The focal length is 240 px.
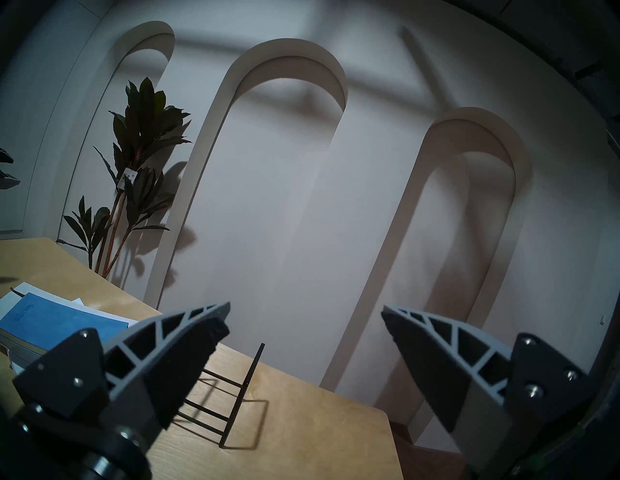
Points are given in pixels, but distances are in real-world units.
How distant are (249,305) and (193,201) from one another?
0.830 m

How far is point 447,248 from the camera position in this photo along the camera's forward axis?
58.44 inches

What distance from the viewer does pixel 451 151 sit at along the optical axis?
4.806 feet

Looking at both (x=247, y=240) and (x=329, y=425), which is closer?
(x=329, y=425)

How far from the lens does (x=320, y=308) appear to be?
4.485 ft

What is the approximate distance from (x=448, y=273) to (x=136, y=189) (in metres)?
2.022

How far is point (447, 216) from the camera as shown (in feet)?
4.855

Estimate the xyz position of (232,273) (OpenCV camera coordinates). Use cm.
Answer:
(-51.3, 23.6, 160.8)

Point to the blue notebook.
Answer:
(50, 320)

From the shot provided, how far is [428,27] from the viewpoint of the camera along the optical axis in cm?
125.8

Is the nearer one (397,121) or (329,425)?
(329,425)

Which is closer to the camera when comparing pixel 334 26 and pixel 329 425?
pixel 329 425

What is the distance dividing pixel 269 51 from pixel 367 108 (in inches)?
31.70

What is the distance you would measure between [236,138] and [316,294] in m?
1.181

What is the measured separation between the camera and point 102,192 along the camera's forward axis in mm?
1705

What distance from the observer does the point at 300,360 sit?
1.385m

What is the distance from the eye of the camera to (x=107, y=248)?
138.8 centimetres

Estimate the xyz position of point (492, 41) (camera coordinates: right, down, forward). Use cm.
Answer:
(130.7, -139.2, 121.6)
